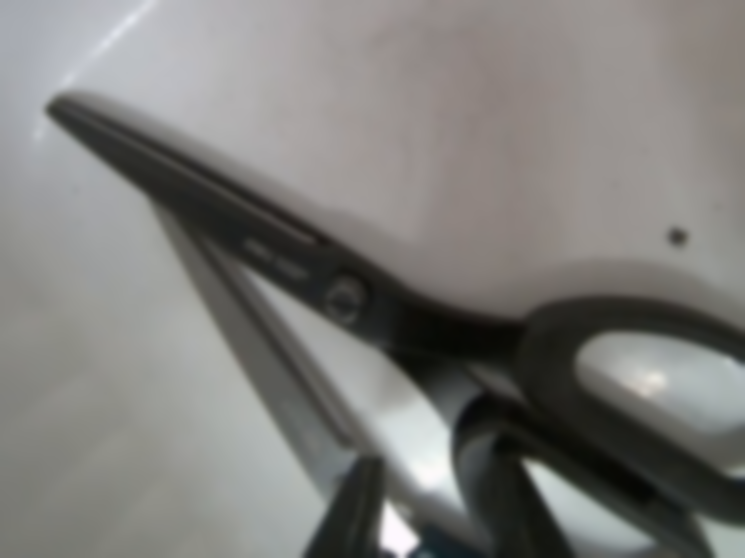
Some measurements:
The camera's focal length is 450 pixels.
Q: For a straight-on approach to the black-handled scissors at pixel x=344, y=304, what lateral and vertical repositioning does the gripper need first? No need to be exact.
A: Left: 19 millimetres and up: 29 millimetres.
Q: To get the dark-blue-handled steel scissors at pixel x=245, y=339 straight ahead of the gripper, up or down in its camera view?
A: Up.
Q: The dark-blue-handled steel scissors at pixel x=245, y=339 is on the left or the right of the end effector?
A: Left.
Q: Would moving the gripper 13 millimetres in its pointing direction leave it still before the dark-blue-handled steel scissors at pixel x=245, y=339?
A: Yes.
